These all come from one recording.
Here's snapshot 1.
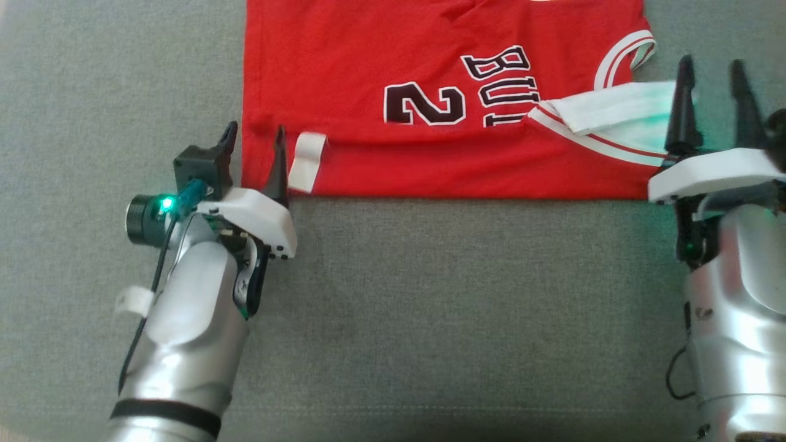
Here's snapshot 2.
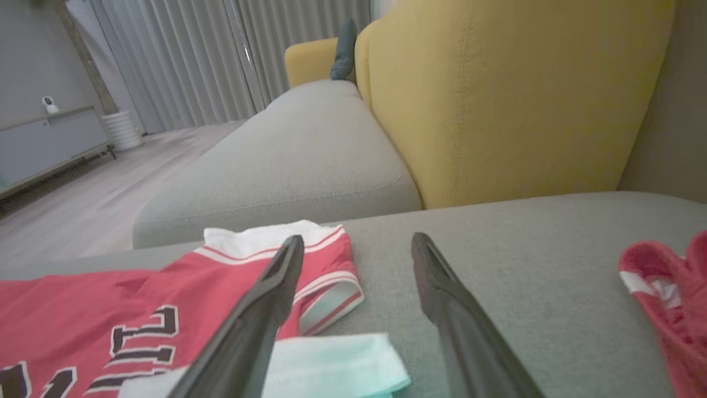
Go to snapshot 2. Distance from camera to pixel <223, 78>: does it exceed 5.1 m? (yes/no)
no
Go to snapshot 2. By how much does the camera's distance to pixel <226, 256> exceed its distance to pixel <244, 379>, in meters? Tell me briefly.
By about 0.202 m.
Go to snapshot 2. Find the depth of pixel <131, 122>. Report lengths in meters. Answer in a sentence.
The camera is 2.788 m from pixel <131, 122>.
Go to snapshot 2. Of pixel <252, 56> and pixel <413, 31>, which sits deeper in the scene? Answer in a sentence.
Pixel <252, 56> is farther.
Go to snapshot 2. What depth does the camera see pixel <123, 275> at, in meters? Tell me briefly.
Roughly 0.246 m.
